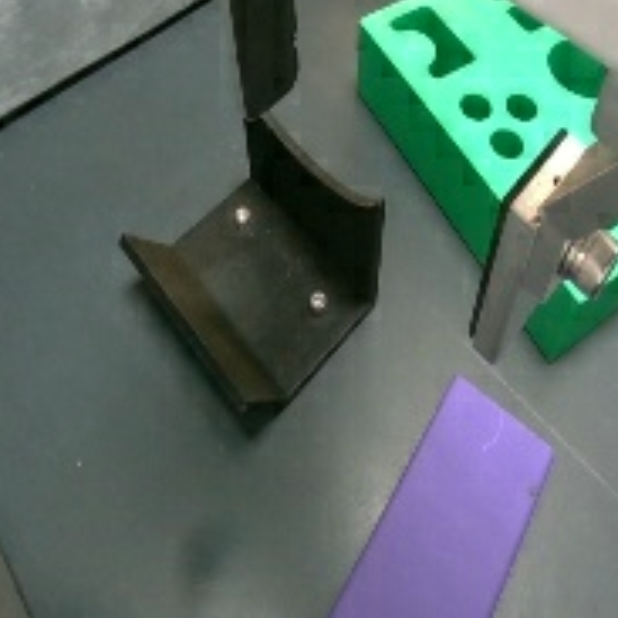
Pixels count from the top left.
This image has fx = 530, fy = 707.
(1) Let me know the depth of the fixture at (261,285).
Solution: 343 millimetres.
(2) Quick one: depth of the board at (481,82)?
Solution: 358 millimetres.
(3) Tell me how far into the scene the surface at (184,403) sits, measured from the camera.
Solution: 317 millimetres.
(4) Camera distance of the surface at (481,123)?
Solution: 340 millimetres.
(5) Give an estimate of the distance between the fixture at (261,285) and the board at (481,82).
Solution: 186 millimetres.
